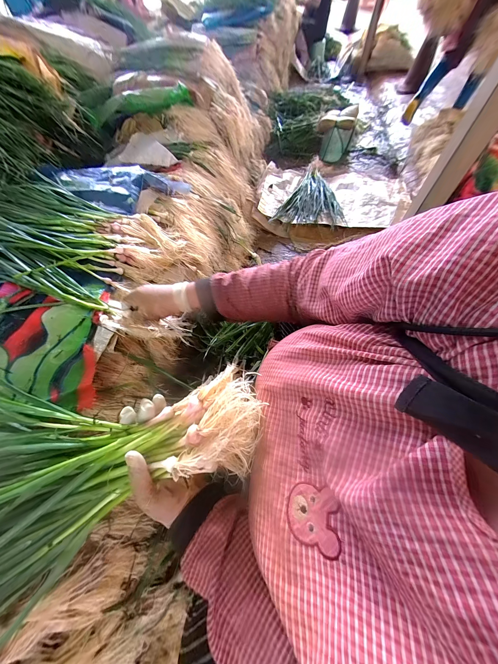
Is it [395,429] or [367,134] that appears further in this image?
[367,134]

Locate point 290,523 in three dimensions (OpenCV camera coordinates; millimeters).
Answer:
(38, 177, 212)

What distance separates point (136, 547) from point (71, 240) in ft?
2.154

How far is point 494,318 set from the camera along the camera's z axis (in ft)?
0.486

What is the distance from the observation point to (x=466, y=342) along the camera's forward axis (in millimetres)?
159

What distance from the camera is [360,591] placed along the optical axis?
16.4cm

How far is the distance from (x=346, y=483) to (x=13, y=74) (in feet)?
4.038

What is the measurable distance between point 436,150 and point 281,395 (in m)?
1.760

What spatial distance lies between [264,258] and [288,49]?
1.611 m

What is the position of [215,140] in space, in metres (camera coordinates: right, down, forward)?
(-0.136, -0.788, 0.942)

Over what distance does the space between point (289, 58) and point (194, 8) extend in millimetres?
663

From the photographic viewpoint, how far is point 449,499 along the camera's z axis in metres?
0.145

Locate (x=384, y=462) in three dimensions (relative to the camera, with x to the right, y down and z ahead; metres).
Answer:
(0.109, 0.105, 0.184)

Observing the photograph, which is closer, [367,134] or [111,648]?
[111,648]

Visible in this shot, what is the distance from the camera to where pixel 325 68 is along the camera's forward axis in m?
1.844

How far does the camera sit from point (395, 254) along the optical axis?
7.60 inches

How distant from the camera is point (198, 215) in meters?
0.776

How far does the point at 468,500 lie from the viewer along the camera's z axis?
0.141 m

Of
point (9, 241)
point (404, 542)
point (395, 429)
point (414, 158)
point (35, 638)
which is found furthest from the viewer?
point (414, 158)

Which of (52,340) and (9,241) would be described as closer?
(52,340)

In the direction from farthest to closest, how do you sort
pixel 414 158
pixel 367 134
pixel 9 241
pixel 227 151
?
1. pixel 367 134
2. pixel 414 158
3. pixel 227 151
4. pixel 9 241

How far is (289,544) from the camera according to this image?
0.203m

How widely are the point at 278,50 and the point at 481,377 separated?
2.208 meters
